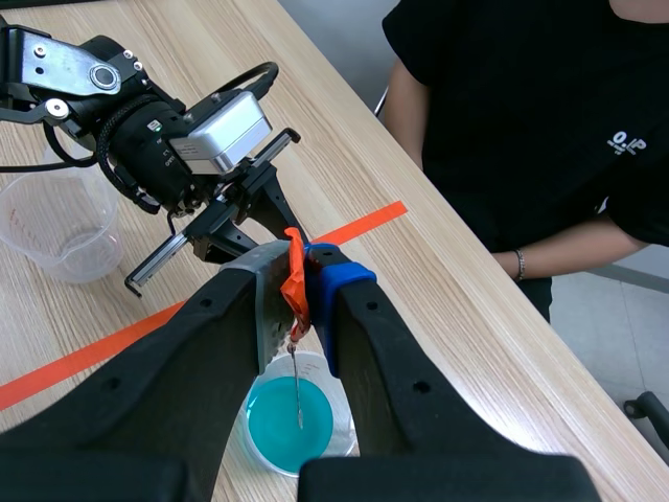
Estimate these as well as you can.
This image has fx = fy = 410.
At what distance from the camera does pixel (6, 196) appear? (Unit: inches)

Close to 13.6 inches.

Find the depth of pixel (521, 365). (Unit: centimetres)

Close to 48.1 centimetres.

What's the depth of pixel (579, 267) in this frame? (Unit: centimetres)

That's 69.5 centimetres.

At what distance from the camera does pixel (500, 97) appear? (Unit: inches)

22.3 inches or so.

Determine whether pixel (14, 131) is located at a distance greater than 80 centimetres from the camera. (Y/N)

N

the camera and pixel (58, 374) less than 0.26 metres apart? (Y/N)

N

